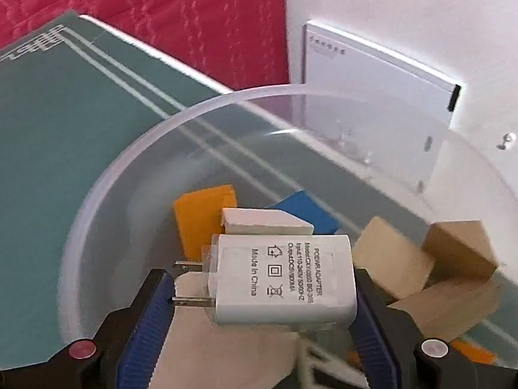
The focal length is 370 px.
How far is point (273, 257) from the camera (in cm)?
11.4
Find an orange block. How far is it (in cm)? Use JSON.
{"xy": [197, 211], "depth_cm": 18.4}
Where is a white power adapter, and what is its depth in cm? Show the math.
Location: (264, 278)
Endpoints: (208, 280), (354, 280)
Size in the image = 354 - 208 = 146 px
Physical size ~ 4.4 cm
Distance from the camera = focal length * physical size / size in the image = 370 * 4.4 / 146 = 11.2 cm
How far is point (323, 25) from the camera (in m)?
0.83
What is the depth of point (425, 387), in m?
0.07
